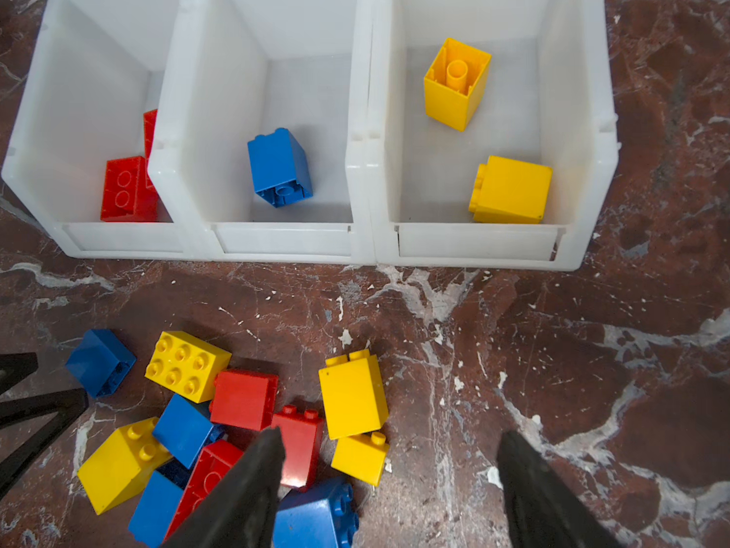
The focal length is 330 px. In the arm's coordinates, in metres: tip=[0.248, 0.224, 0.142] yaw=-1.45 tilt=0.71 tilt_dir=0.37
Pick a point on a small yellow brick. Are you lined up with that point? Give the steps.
Small yellow brick: pixel (115, 473)
Where the gripper would land if lowered straight down: (424, 380)
Error right in the picture ≈ -0.198 m
Error up in the picture ≈ -0.054 m
Picture right, in the arm's axes = (cos(yaw), sin(yaw)) = (cos(-1.45), sin(-1.45)) = (0.121, -0.993)
Picture up, in the arm's axes = (-sin(yaw), cos(yaw)) = (0.993, 0.121)
Move = error right × picture right + error up × picture up = -0.198 × (0.121, -0.993) + (-0.054) × (0.993, 0.121) = (-0.078, 0.190) m
New position = tip + move = (0.248, 0.224) + (-0.078, 0.190) = (0.170, 0.414) m
Length of the move = √((-0.078)² + 0.190²) = 0.205 m
Lined up (within 0.02 m)? 0.205 ≥ 0.02, so no
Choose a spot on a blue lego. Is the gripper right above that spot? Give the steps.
Blue lego: pixel (275, 152)
Where the gripper would land if lowered straight down: (424, 380)
Error right in the picture ≈ -0.097 m
Error up in the picture ≈ 0.147 m
Picture right, in the arm's axes = (cos(yaw), sin(yaw)) = (cos(-1.45), sin(-1.45)) = (0.121, -0.993)
Picture up, in the arm's axes = (-sin(yaw), cos(yaw)) = (0.993, 0.121)
Move = error right × picture right + error up × picture up = -0.097 × (0.121, -0.993) + 0.147 × (0.993, 0.121) = (0.134, 0.114) m
New position = tip + move = (0.248, 0.224) + (0.134, 0.114) = (0.382, 0.338) m
Length of the move = √(0.134² + 0.114²) = 0.176 m
Lined up (within 0.02 m)? 0.176 ≥ 0.02, so no
